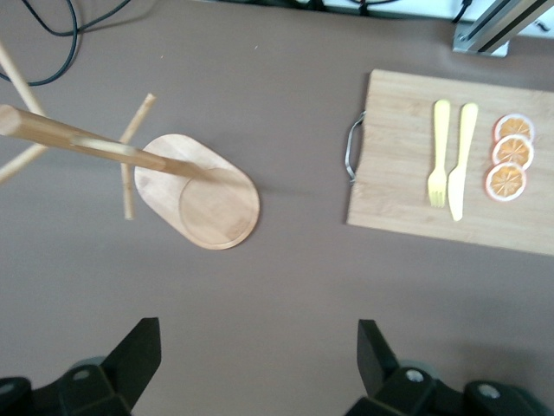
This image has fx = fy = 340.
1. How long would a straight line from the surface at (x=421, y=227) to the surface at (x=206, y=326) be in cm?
The Euclidean distance from the surface at (x=421, y=227) to the surface at (x=206, y=326) measures 37.6 centimeters.
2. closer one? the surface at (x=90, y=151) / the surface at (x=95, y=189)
The nearer to the camera, of the surface at (x=90, y=151) and the surface at (x=95, y=189), is the surface at (x=90, y=151).
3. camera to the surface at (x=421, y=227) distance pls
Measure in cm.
The surface at (x=421, y=227) sits 50.9 centimeters from the camera.
